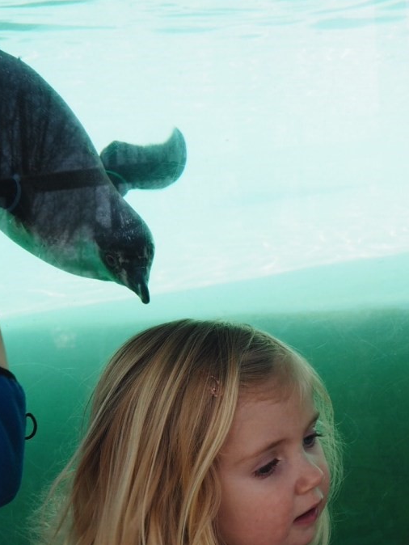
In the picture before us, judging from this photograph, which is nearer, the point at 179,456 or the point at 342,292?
the point at 179,456

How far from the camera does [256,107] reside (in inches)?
61.0

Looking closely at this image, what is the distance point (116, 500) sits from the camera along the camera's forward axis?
87 centimetres

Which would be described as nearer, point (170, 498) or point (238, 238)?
point (170, 498)

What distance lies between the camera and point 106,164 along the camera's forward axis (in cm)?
155

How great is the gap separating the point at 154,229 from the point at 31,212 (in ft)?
0.74

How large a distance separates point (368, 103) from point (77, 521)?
90 centimetres

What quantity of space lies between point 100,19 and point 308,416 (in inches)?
41.1

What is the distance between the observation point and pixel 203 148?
5.16 feet

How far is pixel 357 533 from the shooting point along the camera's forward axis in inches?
58.0

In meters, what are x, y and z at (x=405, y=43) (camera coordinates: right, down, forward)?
(0.34, -0.38, 1.48)

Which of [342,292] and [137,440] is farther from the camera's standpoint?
[342,292]

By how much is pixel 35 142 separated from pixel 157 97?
25 cm

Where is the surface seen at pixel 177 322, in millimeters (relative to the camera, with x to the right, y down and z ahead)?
(-31, 57, 959)

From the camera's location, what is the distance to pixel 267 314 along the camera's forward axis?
171cm

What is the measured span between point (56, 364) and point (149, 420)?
0.93 meters

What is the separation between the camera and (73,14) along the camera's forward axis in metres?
1.68

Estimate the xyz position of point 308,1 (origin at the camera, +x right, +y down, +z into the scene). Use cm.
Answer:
(18, -46, 154)

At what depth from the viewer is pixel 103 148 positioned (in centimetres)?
157

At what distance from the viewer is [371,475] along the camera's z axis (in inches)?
58.4

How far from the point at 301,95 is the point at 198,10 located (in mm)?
261
